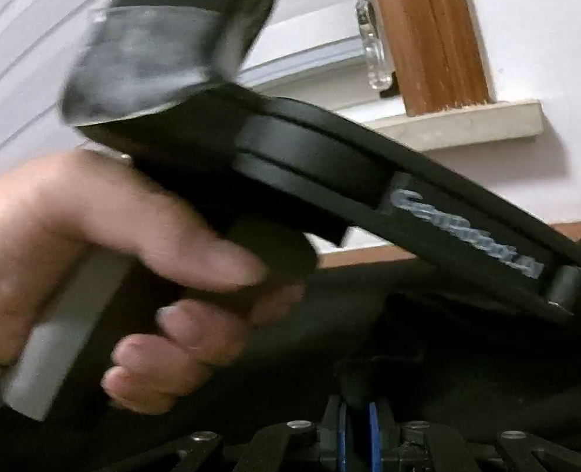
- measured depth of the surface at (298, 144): 9.0 cm
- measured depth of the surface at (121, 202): 10.7 cm
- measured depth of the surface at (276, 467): 7.0 cm
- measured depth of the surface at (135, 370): 11.9 cm
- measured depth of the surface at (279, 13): 43.1 cm
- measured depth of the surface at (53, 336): 12.1 cm
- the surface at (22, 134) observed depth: 62.8 cm
